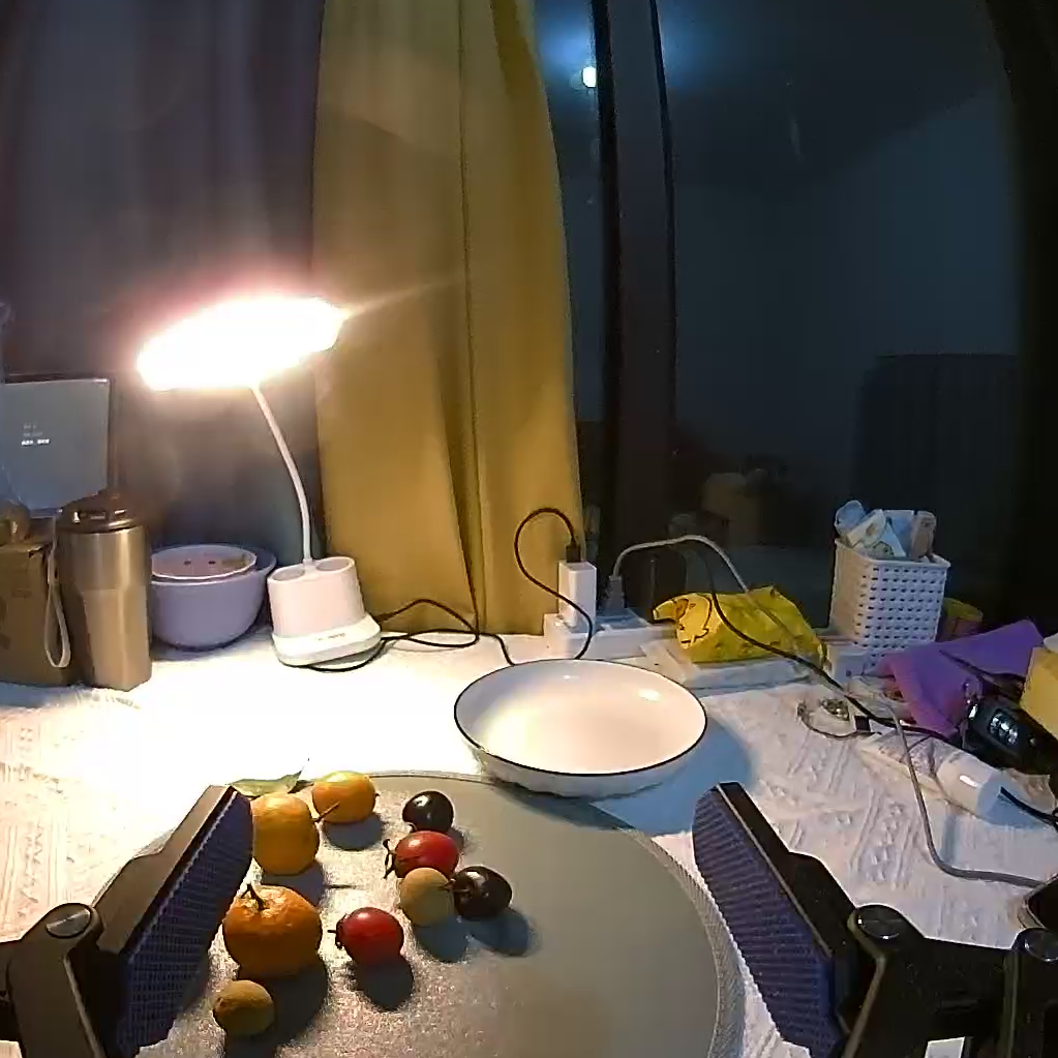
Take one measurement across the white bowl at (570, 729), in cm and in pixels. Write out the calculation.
True span ≈ 17.4 cm
Edges: (458, 728), (705, 728)
Span in pixels = 705 − 458 = 247 px
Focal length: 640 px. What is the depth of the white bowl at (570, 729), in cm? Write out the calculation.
Depth = focal length × true span / span in pixels = 640 × 17.4 / 247 = 45.1 cm
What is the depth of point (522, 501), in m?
0.619
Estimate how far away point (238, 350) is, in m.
0.445
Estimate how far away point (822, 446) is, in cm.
67.4
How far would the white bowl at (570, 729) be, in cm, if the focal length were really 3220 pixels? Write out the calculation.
Depth = focal length × true span / span in pixels = 3220 × 17.4 / 247 = 226.8 cm
